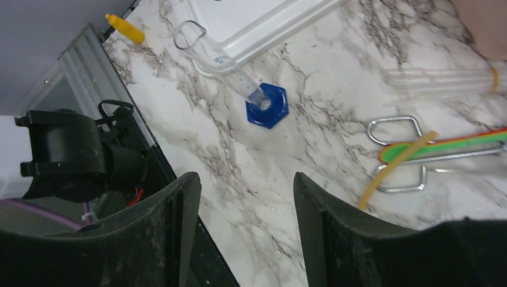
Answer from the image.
Prompt: How far does the hand have to reach forward to get level with the yellow cap? No need to be exact.
Response: 0.29m

Prompt: What's the left-right separation from the fingertips to the amber rubber tube? No need to be exact.
Response: right: 0.14m

Prompt: How much reach is still needed along the approach axis to get level with the amber rubber tube? No need to be exact.
Response: 0.06m

Prompt: Is the yellow cap on the left or right of the gripper as seen in the photo?
Response: left

